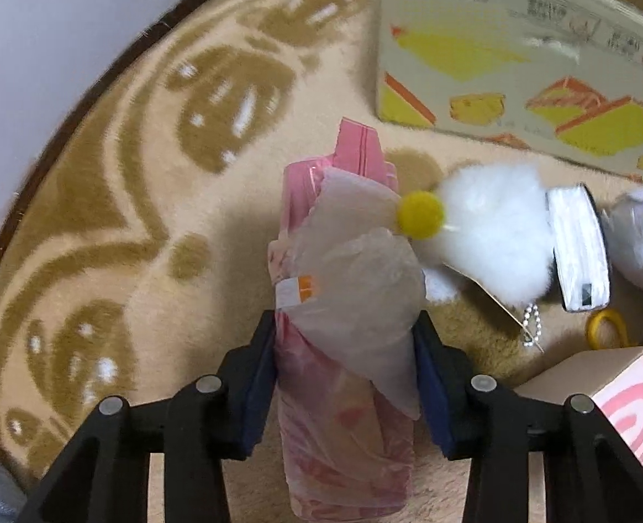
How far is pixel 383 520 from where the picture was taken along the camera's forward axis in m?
0.12

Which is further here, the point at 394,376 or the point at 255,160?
the point at 255,160

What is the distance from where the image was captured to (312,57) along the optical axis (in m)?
0.20

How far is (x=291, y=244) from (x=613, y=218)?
0.463ft

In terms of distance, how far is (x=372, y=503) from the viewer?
0.297 ft

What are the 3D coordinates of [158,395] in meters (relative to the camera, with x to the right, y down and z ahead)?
(-0.075, 0.063, 0.136)

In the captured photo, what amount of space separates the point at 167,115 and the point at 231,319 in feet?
0.48

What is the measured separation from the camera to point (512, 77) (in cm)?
11.5

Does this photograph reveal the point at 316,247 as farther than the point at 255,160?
No

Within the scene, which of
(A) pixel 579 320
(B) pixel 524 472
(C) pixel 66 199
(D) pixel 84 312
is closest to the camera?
(B) pixel 524 472

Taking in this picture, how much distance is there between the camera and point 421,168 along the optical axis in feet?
0.54

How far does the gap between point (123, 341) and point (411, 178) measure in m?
0.17

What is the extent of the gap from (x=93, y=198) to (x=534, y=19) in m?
0.26

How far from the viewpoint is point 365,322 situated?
9.2cm

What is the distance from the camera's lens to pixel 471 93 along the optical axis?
0.438 ft

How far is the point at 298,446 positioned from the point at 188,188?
0.15m

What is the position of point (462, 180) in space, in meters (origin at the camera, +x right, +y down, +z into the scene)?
(0.053, -0.030, 0.119)

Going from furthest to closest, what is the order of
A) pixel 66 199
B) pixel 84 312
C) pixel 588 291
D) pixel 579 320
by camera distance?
pixel 66 199
pixel 84 312
pixel 579 320
pixel 588 291

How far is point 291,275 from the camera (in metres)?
0.10

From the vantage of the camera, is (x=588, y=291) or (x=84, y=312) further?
(x=84, y=312)

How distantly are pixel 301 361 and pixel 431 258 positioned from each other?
0.06 meters

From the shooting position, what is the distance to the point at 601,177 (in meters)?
0.15

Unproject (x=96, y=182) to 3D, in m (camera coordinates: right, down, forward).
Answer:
(-0.153, -0.049, 0.190)
